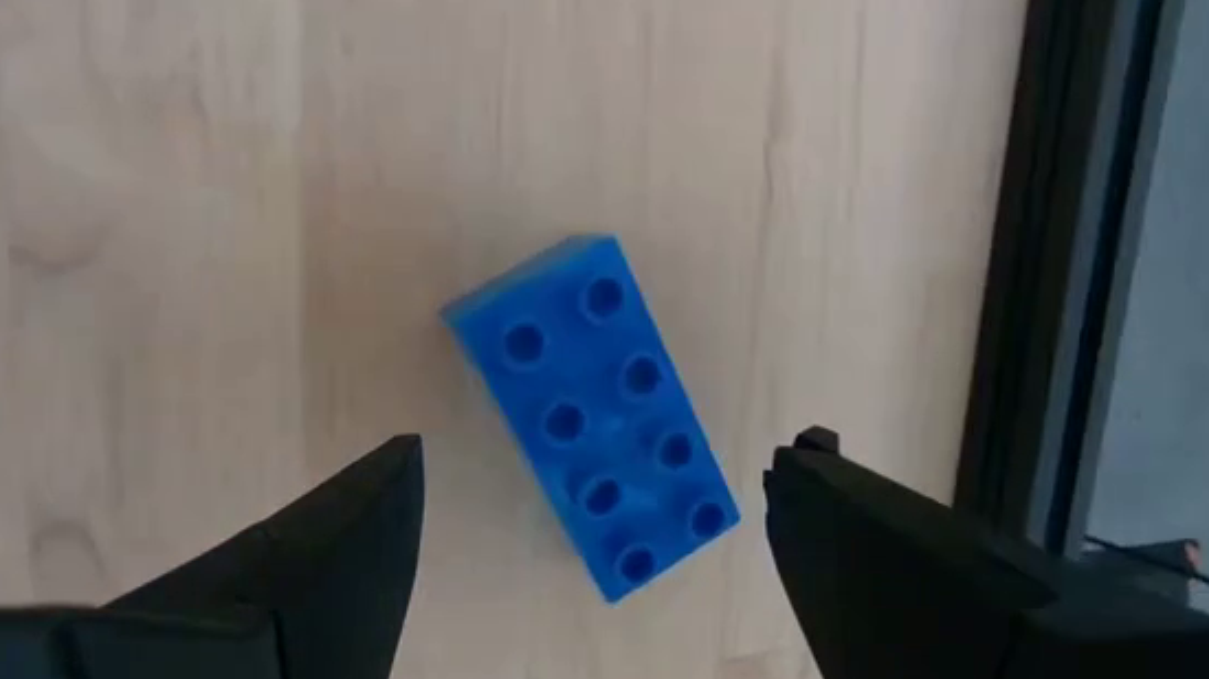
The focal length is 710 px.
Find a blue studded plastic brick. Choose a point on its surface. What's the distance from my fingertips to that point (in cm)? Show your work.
Where the fingertips would meet: at (587, 460), depth ≈ 10.9 cm
Blue studded plastic brick: at (596, 412), depth ≈ 12.1 cm
Forward = object depth - fingertip depth = 12.1 - 10.9 = 1.2 cm
Right of the fingertips ≈ 0.3 cm
Down from the fingertips ≈ -0.6 cm
Straight-line distance = √(forward² + right² + down²) = √(1.2² + 0.3² + (-0.6)²) = 1.4 cm
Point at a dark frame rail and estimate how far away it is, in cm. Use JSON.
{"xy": [1078, 227], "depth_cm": 14.9}
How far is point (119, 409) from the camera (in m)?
0.12
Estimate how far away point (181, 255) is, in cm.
12.1
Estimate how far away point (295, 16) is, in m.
0.12
